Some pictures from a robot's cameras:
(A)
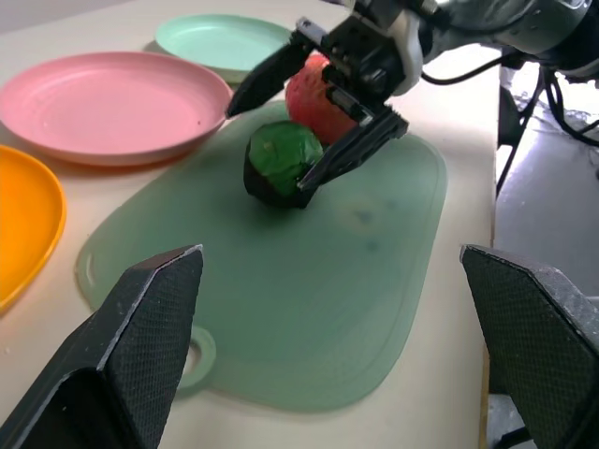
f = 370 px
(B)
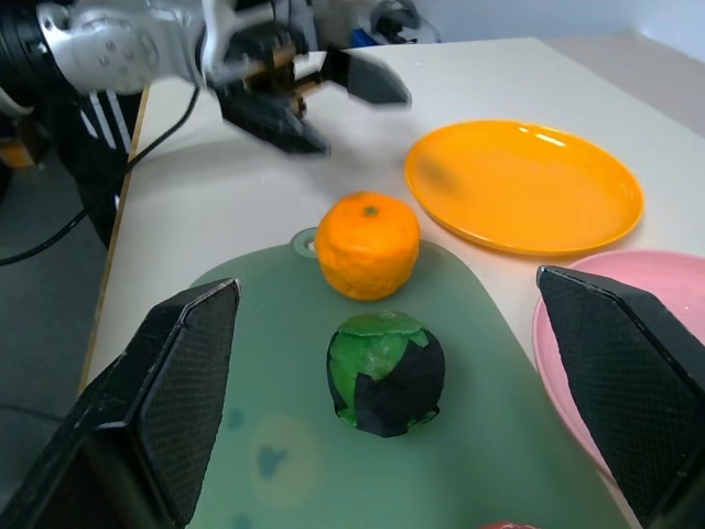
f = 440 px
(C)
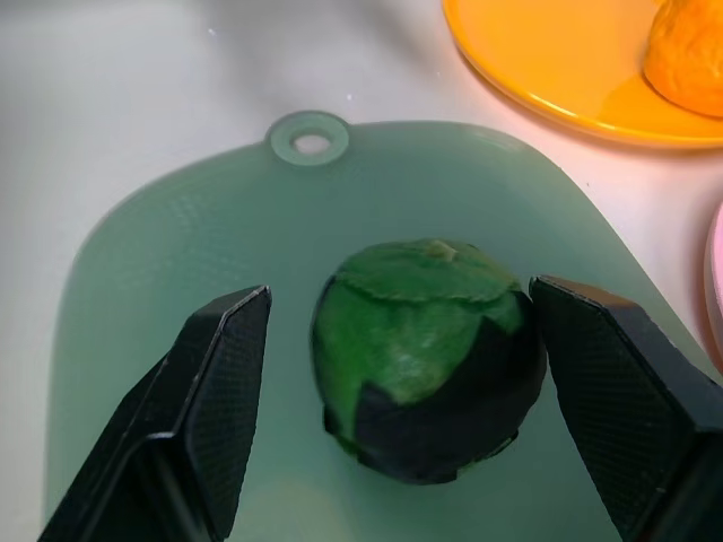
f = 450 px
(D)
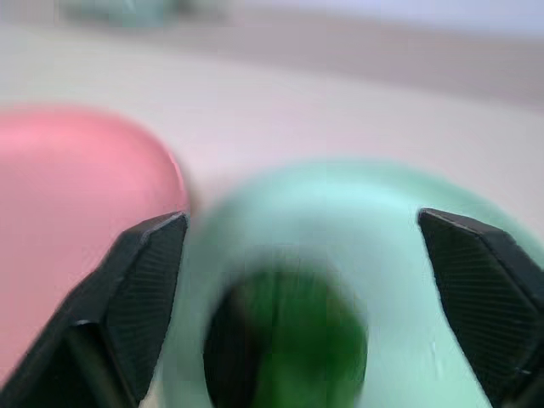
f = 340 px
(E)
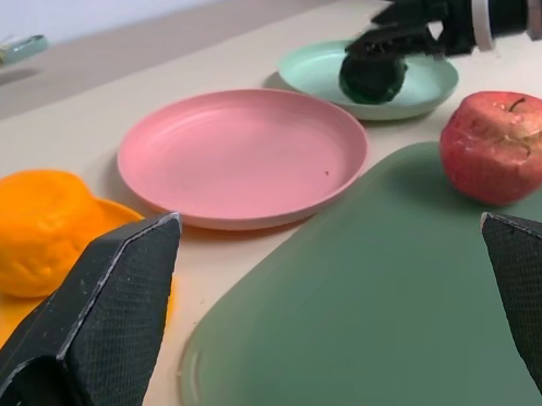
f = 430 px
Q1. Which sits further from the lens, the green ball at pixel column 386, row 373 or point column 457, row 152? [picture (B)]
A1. point column 457, row 152

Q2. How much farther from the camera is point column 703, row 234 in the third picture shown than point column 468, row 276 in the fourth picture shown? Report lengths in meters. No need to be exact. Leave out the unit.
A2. 0.11

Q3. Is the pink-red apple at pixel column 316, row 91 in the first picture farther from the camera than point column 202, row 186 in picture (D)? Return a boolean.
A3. True

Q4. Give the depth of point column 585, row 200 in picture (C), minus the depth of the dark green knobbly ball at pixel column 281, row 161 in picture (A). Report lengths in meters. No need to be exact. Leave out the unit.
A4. -0.04

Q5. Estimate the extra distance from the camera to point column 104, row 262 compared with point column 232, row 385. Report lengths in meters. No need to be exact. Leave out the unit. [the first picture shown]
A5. 0.04

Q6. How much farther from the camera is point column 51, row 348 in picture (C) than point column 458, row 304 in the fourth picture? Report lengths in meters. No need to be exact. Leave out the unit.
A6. 0.08

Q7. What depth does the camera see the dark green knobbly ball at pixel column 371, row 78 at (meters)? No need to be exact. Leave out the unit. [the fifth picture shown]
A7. 0.40

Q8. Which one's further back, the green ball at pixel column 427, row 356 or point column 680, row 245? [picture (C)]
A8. point column 680, row 245

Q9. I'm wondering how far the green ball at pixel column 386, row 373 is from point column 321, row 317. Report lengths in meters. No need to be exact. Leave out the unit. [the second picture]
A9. 0.10

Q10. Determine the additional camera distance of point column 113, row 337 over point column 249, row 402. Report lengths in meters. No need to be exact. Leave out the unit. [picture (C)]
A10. 0.08

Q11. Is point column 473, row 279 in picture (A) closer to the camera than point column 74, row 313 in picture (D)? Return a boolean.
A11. False

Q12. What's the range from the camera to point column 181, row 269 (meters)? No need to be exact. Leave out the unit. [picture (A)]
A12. 0.08

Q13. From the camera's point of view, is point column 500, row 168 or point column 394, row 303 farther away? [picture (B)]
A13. point column 500, row 168

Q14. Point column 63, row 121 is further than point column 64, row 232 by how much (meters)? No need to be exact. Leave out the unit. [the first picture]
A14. 0.08

